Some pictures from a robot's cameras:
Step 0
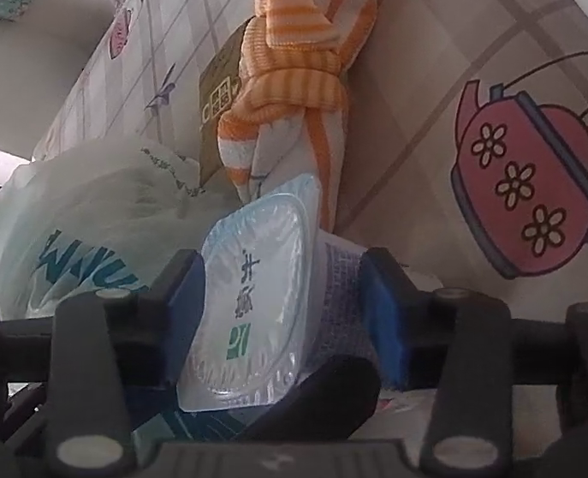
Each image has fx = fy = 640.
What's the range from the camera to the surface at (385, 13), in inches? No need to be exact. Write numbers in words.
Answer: ten inches
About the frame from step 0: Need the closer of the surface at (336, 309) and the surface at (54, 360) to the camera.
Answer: the surface at (54, 360)
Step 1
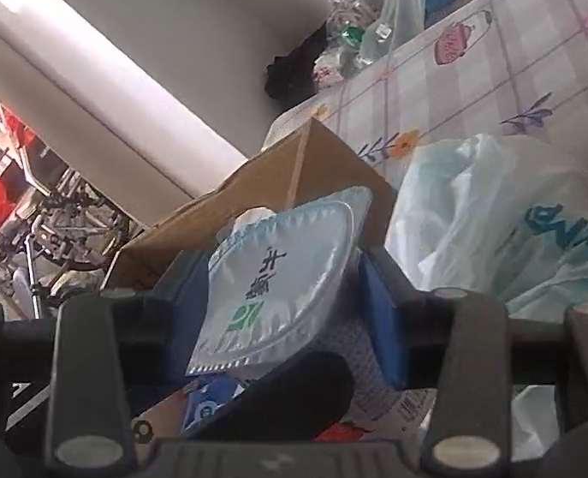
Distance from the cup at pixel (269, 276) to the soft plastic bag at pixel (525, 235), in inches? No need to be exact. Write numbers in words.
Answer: eight inches
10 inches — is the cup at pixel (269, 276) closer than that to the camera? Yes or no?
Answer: yes
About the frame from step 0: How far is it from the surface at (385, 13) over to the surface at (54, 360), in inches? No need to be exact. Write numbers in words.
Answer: eight inches
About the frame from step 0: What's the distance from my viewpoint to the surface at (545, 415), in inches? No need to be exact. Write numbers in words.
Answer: six inches
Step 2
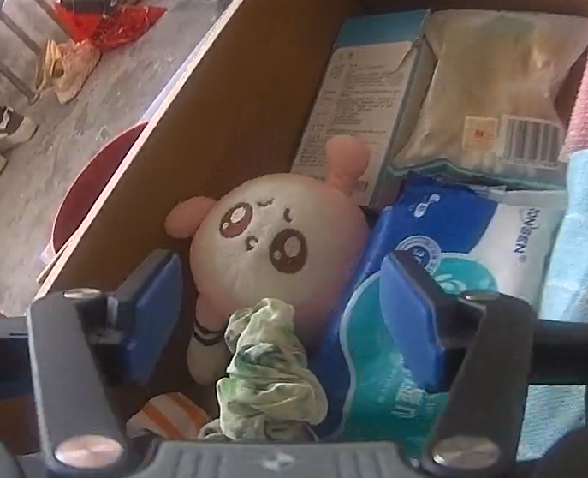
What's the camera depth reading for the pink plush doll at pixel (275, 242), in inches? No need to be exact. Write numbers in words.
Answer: thirteen inches
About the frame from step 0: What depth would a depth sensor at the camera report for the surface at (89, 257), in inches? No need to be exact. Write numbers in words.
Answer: ten inches
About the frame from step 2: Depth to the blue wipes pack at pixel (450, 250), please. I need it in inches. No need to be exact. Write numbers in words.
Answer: twelve inches
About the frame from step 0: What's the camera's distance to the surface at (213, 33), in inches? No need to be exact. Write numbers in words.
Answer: sixteen inches
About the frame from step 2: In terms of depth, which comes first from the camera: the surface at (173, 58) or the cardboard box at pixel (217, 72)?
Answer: the cardboard box at pixel (217, 72)
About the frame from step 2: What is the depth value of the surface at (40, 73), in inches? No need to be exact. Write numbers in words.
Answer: ninety-nine inches
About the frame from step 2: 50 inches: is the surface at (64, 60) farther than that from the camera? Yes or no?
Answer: yes
